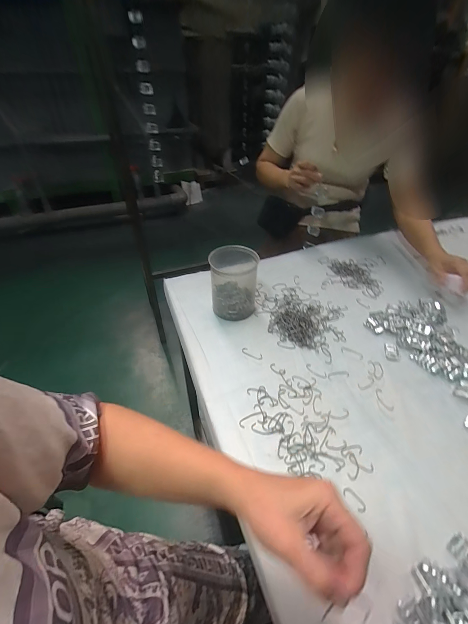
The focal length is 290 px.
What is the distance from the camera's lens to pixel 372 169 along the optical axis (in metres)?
0.878

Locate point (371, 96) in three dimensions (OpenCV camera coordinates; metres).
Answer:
(0.336, -0.527, 0.703)

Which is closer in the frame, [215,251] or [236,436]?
[236,436]

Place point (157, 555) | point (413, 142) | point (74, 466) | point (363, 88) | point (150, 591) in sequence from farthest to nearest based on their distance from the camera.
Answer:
point (413, 142)
point (363, 88)
point (157, 555)
point (150, 591)
point (74, 466)

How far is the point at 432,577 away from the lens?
0.314 m

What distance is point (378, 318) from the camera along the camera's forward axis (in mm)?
634

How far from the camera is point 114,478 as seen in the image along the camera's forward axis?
0.300 metres

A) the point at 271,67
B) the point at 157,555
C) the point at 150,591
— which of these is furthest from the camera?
the point at 271,67

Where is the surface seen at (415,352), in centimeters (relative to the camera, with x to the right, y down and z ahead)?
(35.6, 8.0, 56.5)

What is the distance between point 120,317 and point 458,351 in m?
2.134

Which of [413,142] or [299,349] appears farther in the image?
[413,142]

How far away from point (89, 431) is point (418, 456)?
1.491 ft

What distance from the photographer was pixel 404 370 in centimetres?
54.6

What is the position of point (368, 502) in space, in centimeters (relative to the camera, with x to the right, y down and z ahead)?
(18.0, 25.4, 38.3)

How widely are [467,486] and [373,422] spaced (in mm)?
135

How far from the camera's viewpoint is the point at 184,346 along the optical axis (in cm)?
59.9

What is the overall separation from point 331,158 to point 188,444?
0.851 metres

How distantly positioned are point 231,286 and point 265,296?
9.8 centimetres

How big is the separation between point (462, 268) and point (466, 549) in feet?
1.759

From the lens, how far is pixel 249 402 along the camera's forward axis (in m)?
0.493

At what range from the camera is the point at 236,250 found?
0.619 m

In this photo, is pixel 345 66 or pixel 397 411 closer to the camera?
pixel 397 411

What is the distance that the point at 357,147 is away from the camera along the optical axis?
2.644ft
